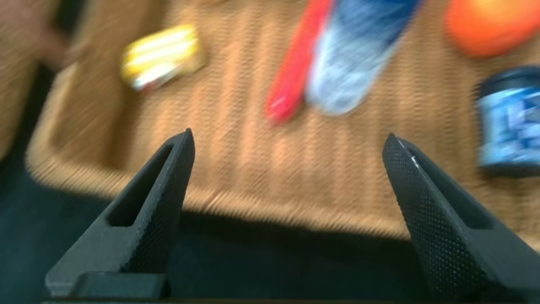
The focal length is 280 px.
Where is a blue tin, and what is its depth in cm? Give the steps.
Location: (509, 119)
Edges: (508, 71), (508, 174)
Apparent size = 174 - 71 = 103 px
True size ~ 8.2 cm
Distance = focal length * true size / apparent size = 280 * 8.2 / 103 = 22.3 cm
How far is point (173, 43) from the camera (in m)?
0.252
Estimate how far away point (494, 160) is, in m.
0.213
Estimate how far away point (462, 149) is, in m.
0.249
